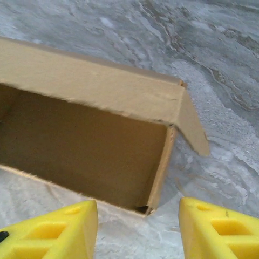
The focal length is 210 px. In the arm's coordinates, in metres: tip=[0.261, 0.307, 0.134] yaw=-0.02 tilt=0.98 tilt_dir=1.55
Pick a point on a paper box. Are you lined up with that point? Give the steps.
Paper box: pixel (71, 142)
Going straight down, the gripper lands at: (138, 233)
Gap right in the image: about -0.075 m
Gap up in the image: about 0.093 m
Image right, in the arm's axes = (cos(yaw), sin(yaw)) = (cos(-0.02), sin(-0.02)) = (1.000, -0.020)
Image up, in the arm's axes = (-sin(yaw), cos(yaw)) = (0.020, 1.000)
Move = gap right * image right + gap up * image up = -0.075 * (1.000, -0.020) + 0.093 * (0.020, 1.000) = (-0.073, 0.095) m
Target = tip + move = (0.261, 0.307) + (-0.073, 0.095) = (0.188, 0.402) m
Distance to move = sqrt((-0.073)^2 + 0.095^2) = 0.120 m
Lined up (within 0.02 m)? 0.120 >= 0.02, so no
